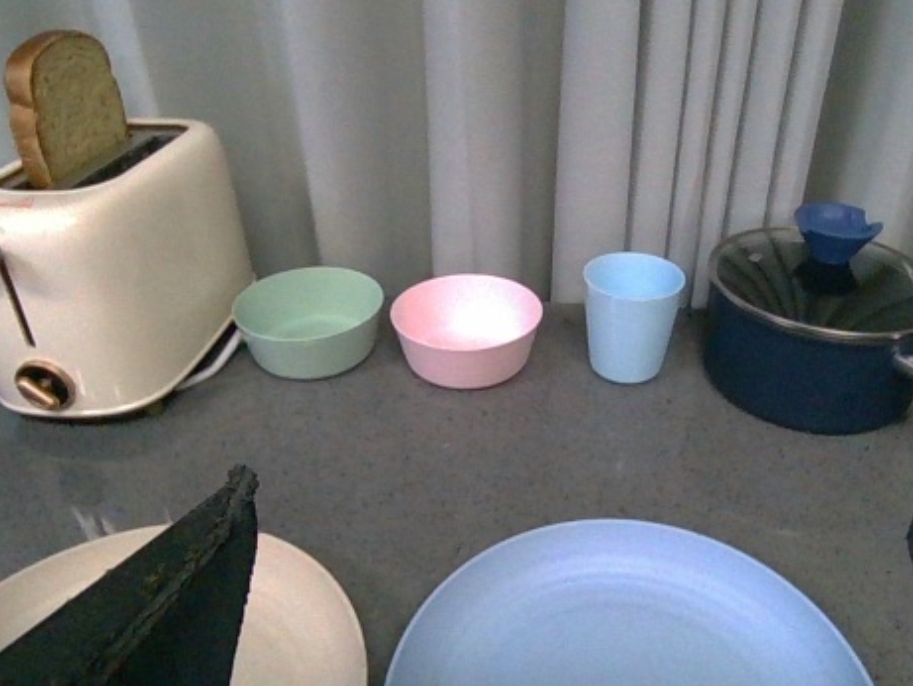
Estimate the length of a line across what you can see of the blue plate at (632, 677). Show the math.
Actual size ≈ 21.4 cm
Edge pixels: (395, 657), (858, 657)
Size in pixels = 858 - 395 = 463 px
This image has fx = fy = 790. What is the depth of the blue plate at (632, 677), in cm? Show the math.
Depth = focal length × actual size / size in pixels = 790 × 21.4 / 463 = 36.5 cm
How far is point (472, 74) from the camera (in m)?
0.585
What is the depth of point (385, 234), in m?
0.689
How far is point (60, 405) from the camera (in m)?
0.509
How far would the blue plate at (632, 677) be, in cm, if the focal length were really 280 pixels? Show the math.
Depth = focal length × actual size / size in pixels = 280 × 21.4 / 463 = 12.9 cm
